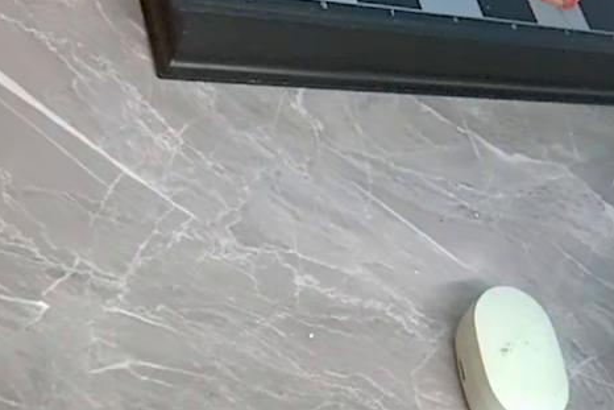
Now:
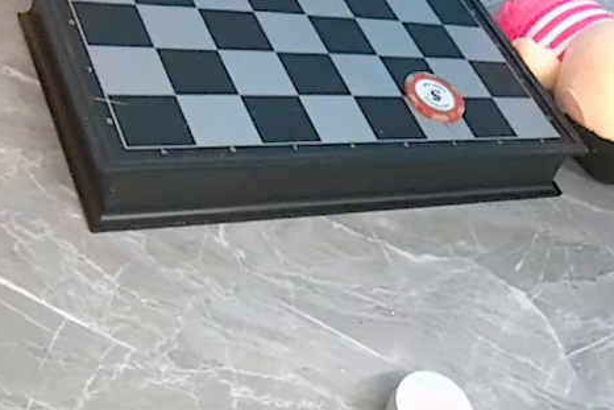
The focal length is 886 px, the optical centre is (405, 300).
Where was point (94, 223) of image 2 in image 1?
[162, 68]
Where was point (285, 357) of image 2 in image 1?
[356, 248]
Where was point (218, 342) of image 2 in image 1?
[285, 220]
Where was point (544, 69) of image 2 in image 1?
out of view
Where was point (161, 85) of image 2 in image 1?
out of view
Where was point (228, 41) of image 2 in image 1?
out of view
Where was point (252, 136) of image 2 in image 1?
out of view
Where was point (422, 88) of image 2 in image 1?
out of view
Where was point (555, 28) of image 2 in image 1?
out of view
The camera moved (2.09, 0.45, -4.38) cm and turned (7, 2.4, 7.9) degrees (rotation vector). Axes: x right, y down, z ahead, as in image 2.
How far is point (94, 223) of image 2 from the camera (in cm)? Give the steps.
Match in image 1: (162, 68)
Lens distortion: small, but non-square pixels can throw off triangulation
Depth ≈ 42.8 cm
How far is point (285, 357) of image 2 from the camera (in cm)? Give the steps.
Match in image 1: (356, 248)
Lens distortion: small
With the camera's turn undone = (356, 248) rotated by (-7, -2.4, -7.9) degrees = (319, 366)
Disparity in x = 319 - 285 = 34 px
Pixels from centre = 319 - 405 = -86 px
Depth = (focal length × move right - pixels from centre × move ahead) / disparity = (886 × 2.09 - (-86) × (-4.38)) / 34 = (1851.74 - 376.68) / 34 = 1475.06 / 34 = 43.4 cm
